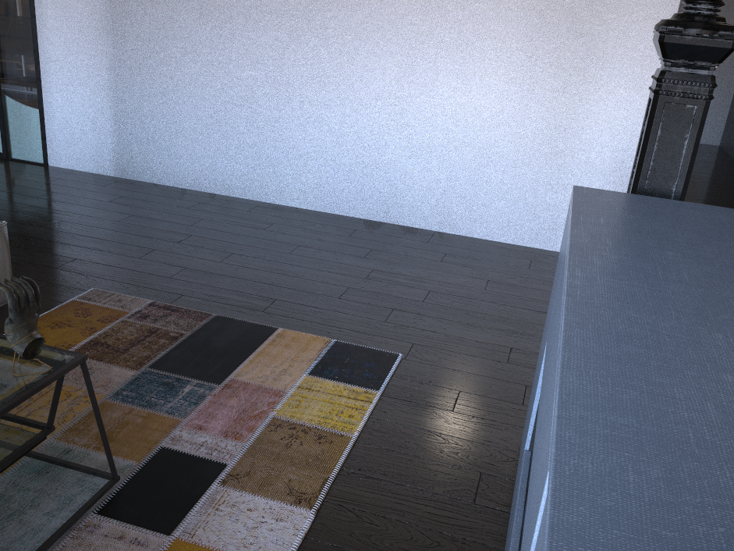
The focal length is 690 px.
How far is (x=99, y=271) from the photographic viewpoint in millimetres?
3241

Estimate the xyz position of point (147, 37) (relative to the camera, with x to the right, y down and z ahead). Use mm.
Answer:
(-1405, -1521, 4465)

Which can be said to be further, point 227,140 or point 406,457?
point 227,140

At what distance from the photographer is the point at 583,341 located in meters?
0.97

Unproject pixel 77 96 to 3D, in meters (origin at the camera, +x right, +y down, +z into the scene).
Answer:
(-1.97, -1.22, 4.75)

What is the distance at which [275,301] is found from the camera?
3.09 meters

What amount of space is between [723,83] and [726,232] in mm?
8390

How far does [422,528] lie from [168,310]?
1548mm

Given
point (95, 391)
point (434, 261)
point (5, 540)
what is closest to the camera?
point (5, 540)

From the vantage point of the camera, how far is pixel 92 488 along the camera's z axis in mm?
1822

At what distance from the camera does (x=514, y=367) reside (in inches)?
106

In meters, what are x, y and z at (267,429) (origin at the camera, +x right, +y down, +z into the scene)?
(-0.31, 0.48, 2.14)

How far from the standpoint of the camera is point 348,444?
2109 millimetres

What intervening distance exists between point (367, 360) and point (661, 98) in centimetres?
134

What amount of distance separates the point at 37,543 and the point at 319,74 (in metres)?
3.23

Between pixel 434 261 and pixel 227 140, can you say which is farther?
pixel 227 140

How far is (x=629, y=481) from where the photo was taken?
2.21 feet

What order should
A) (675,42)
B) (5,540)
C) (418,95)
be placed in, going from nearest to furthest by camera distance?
(5,540), (675,42), (418,95)

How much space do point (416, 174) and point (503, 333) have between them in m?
1.56

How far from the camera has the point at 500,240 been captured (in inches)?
166

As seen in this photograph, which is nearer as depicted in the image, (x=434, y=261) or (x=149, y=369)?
(x=149, y=369)

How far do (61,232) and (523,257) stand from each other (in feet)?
8.36

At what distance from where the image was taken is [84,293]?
2.98 metres
